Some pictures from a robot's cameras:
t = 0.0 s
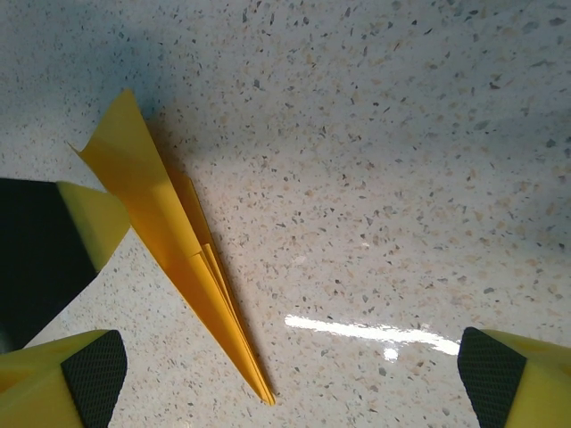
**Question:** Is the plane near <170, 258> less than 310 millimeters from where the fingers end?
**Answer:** yep

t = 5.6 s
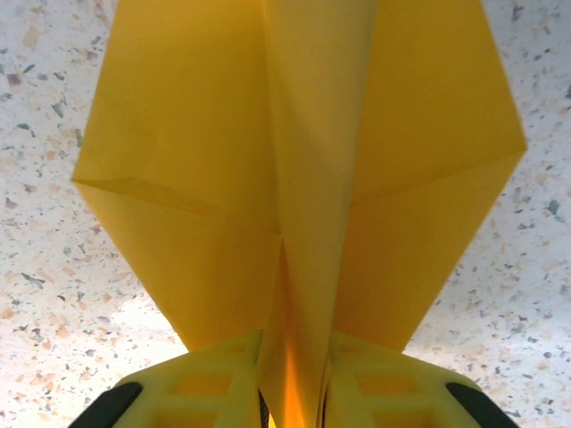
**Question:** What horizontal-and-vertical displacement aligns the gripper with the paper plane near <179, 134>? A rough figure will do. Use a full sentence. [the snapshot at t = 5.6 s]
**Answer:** For a straight-on approach to the paper plane near <179, 134>, shift the end effector 30 millimeters left and 51 millimeters up.

